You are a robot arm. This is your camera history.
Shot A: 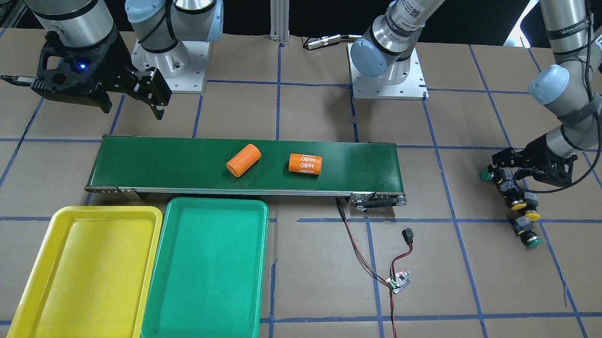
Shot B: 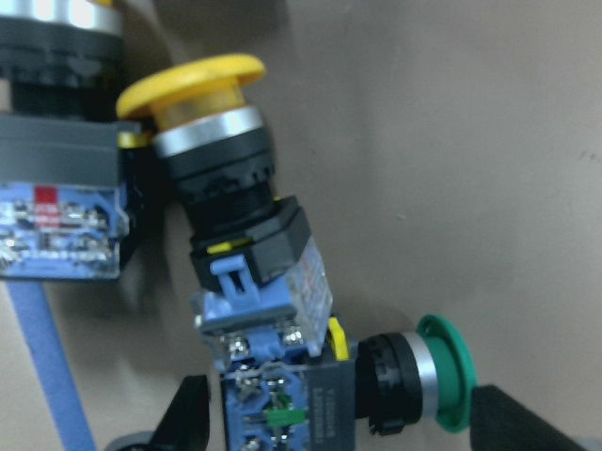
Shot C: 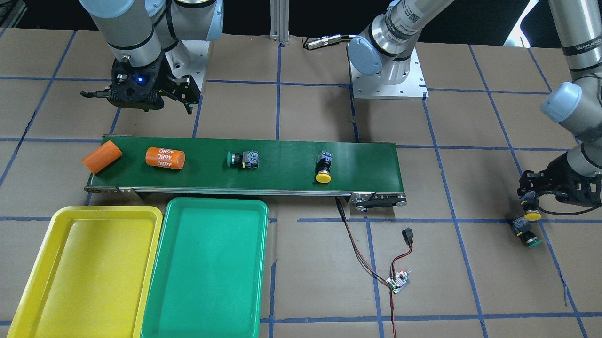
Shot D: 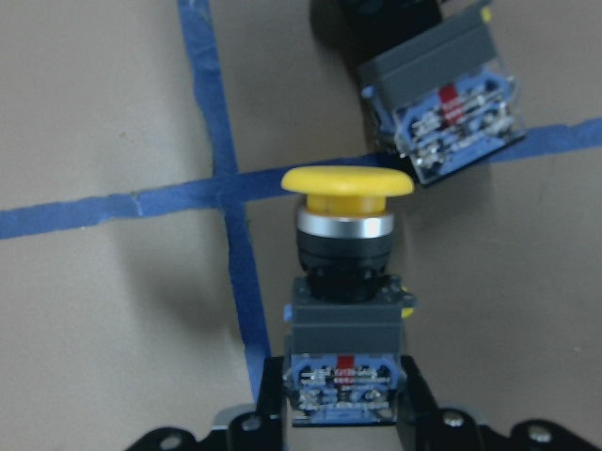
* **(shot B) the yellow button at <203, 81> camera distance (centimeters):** 9.9
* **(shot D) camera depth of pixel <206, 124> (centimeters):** 14.9
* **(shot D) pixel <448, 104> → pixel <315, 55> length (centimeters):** 5.0
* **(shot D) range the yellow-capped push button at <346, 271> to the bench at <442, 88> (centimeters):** 5.7
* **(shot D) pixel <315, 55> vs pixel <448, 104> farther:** pixel <315, 55>
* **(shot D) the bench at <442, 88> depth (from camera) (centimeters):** 12.0
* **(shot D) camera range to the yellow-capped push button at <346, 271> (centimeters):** 12.3
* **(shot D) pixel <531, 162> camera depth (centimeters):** 15.6
